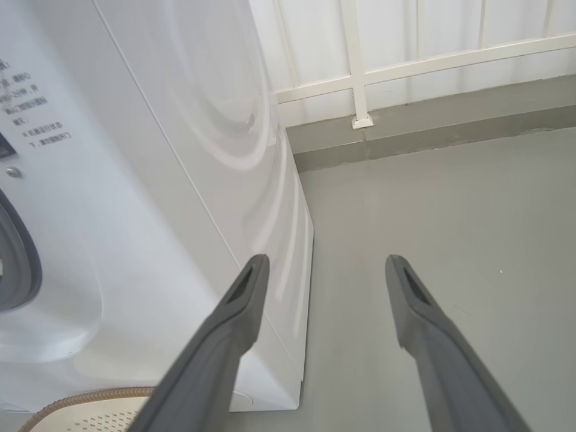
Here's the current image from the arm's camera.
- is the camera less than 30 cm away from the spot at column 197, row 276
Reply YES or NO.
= YES
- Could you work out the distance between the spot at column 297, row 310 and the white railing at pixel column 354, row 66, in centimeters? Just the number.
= 84
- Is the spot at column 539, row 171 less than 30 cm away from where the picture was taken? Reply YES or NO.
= NO
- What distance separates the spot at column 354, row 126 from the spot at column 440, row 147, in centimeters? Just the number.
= 30
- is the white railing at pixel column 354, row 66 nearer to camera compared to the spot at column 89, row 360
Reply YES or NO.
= NO
